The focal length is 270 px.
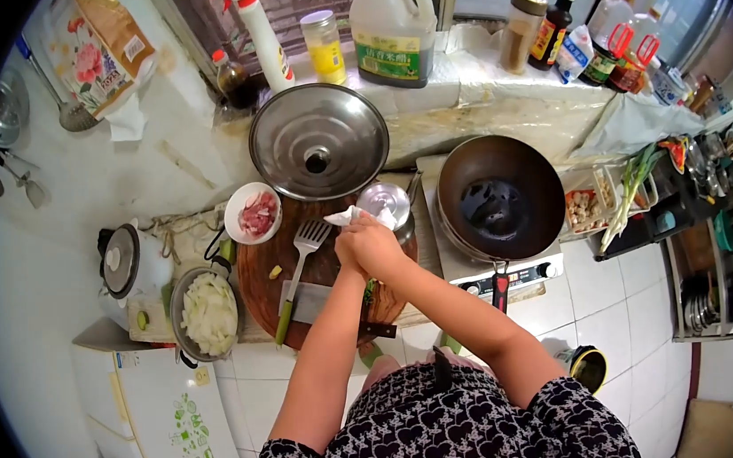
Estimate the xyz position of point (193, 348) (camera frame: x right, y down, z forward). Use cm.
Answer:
(-52.9, 35.0, 64.4)

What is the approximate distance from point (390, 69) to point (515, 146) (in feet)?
1.302

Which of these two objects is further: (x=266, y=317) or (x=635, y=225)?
(x=635, y=225)

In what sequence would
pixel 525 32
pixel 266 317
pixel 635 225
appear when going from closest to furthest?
pixel 525 32, pixel 266 317, pixel 635 225

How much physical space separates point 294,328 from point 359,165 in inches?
15.99

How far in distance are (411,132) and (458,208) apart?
8.72 inches

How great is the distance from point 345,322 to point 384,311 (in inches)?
9.25

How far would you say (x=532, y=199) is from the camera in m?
0.581

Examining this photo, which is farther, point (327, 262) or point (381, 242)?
point (327, 262)

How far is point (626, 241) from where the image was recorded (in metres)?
0.887

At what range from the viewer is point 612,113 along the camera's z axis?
19.94 inches

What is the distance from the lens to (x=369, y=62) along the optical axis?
427 mm

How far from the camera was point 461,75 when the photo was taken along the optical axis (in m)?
0.464

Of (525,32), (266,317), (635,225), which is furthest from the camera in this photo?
(635,225)

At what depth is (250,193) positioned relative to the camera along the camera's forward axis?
66.8cm

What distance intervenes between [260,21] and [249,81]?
171 millimetres

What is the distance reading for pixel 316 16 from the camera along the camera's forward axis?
346 mm

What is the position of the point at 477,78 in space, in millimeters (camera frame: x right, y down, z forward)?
(218, -308, 458)

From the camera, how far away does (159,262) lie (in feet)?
2.296

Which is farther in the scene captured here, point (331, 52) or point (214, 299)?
point (214, 299)

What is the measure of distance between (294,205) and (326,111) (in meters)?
0.258

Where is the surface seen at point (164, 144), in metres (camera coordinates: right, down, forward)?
(-0.475, -0.201, 0.489)

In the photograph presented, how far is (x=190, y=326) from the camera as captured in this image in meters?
0.653
